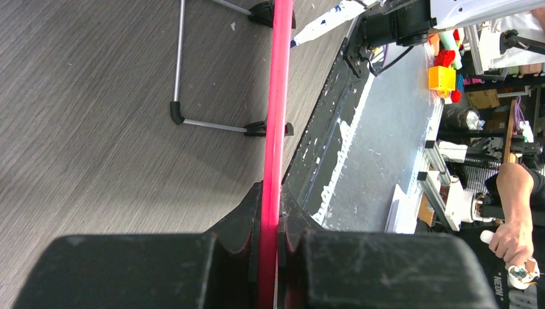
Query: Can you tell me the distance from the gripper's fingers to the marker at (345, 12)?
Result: 9.8 centimeters
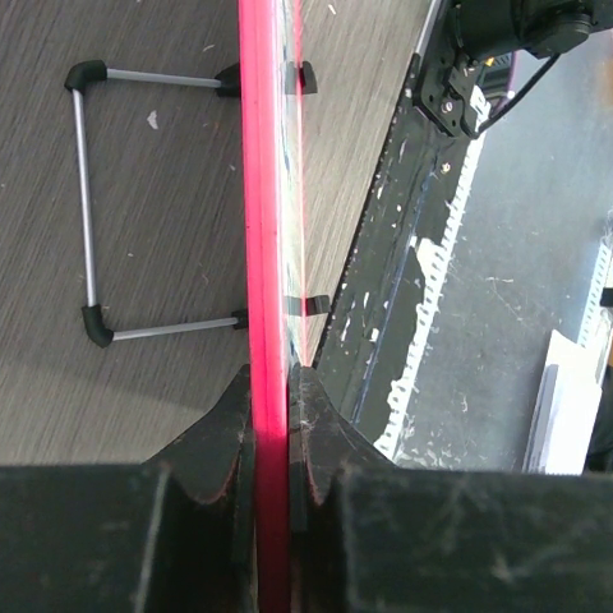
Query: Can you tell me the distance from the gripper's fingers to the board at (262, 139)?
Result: 7.8 centimeters
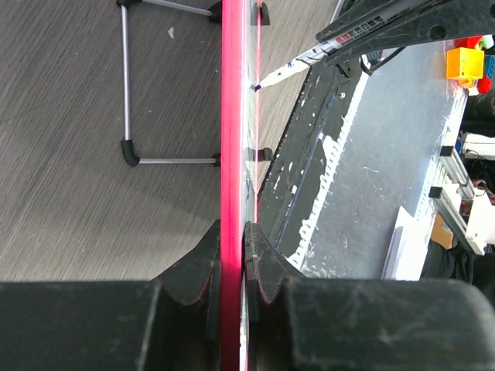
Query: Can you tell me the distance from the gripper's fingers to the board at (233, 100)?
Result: 7.1 centimeters
